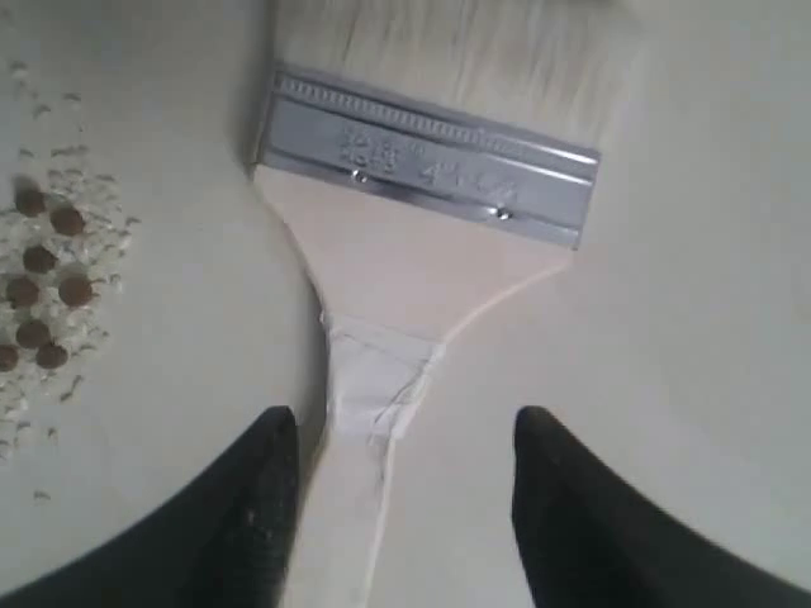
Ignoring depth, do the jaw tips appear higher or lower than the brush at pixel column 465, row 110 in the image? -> In the image, the jaw tips appear lower than the brush at pixel column 465, row 110.
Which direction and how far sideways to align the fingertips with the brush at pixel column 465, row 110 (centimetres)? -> That's 1.8 cm right.
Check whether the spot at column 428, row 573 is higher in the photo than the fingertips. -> No.
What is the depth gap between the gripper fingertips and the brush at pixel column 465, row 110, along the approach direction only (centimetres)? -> About 8.9 cm along the axis.
